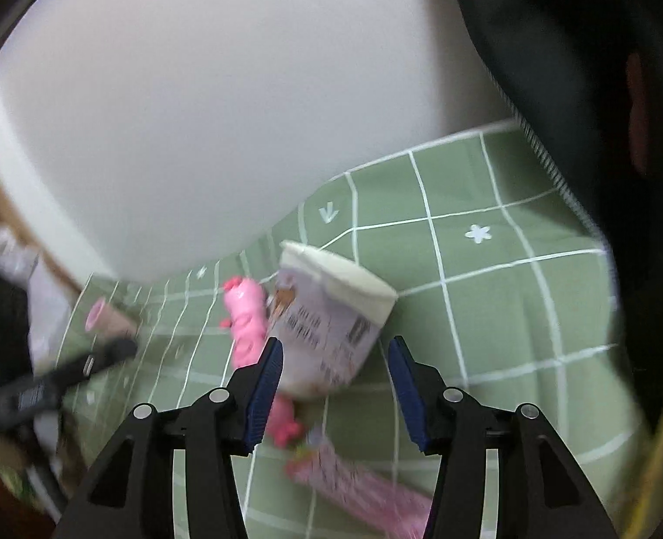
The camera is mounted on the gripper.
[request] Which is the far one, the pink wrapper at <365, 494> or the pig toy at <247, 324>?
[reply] pig toy
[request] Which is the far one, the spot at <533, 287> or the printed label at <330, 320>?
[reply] printed label at <330, 320>
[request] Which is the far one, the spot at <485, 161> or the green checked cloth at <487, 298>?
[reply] spot at <485, 161>
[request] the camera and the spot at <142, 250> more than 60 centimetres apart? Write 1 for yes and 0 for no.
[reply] 0
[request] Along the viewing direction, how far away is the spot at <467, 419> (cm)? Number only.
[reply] 6.0
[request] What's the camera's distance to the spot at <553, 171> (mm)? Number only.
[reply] 93
